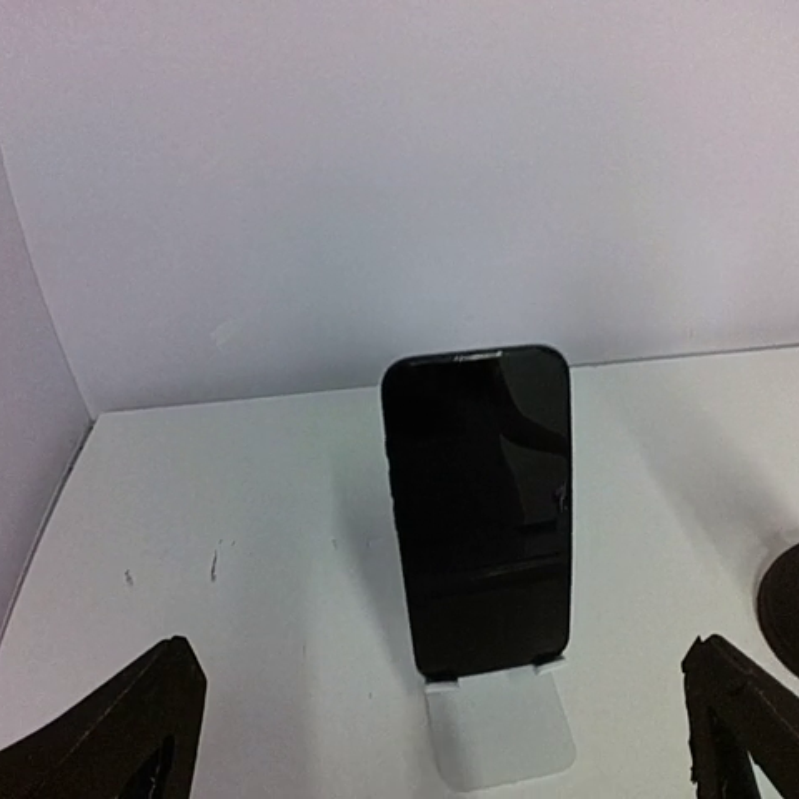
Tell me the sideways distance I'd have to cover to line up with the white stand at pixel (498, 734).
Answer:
Roughly 2.9 centimeters to the right for the white stand at pixel (498, 734).
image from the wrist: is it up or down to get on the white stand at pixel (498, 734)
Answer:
Shift down, then it points at the white stand at pixel (498, 734).
